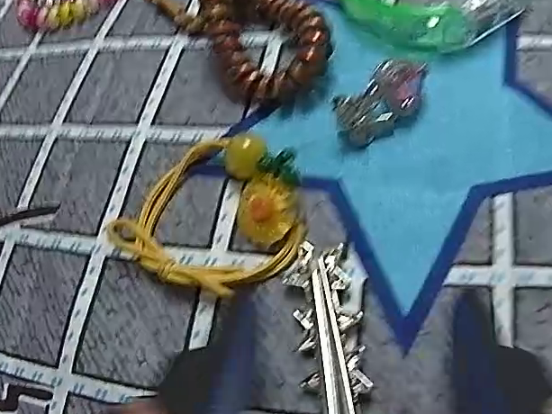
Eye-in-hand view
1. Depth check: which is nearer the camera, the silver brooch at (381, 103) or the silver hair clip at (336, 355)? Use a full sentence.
Between the silver hair clip at (336, 355) and the silver brooch at (381, 103), the nearer to the camera turns out to be the silver hair clip.
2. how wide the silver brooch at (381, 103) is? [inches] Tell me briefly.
The silver brooch at (381, 103) measures 0.7 inches across.
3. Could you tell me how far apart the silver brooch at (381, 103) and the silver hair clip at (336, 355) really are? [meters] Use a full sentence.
The Euclidean distance from the silver brooch at (381, 103) to the silver hair clip at (336, 355) measures 0.075 meters.
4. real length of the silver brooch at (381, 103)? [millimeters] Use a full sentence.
The estimate for the length of the silver brooch at (381, 103) is 31 millimeters.
